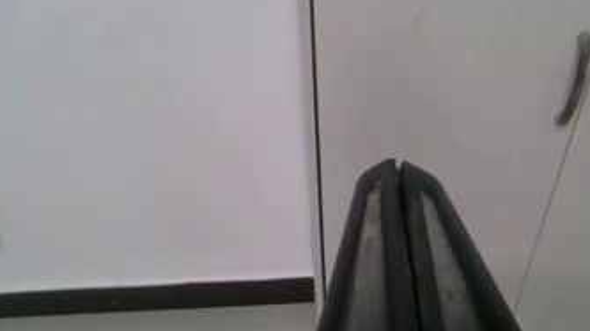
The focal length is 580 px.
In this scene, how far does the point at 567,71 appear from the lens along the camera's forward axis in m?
0.562

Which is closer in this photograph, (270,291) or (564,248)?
(564,248)

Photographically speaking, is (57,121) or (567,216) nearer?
(567,216)

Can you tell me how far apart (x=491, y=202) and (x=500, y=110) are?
5.30 inches

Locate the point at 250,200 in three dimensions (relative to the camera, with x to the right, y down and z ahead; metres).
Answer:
(-0.081, 0.067, 1.095)

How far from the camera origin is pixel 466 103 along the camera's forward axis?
22.86 inches

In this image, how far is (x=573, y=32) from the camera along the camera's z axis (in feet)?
1.753

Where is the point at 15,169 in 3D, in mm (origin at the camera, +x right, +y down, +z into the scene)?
(-477, 8, 1045)

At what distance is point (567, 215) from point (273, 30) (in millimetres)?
488

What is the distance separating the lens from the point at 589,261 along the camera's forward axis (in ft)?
2.457

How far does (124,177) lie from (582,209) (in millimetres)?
752

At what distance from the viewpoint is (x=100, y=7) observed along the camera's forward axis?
86.3 centimetres

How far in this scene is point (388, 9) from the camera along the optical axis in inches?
20.25

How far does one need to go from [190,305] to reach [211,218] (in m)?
0.258

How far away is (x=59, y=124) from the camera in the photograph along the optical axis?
3.245ft

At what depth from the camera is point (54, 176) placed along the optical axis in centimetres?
105.7

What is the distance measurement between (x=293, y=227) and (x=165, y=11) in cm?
47.2

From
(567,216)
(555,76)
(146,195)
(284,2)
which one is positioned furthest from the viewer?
(146,195)

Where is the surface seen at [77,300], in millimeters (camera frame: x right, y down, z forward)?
(-456, 285, 1252)

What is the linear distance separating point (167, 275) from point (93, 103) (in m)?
0.423

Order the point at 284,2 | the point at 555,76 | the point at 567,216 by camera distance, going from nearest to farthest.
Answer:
the point at 555,76 < the point at 567,216 < the point at 284,2

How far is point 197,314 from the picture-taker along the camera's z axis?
1265 millimetres
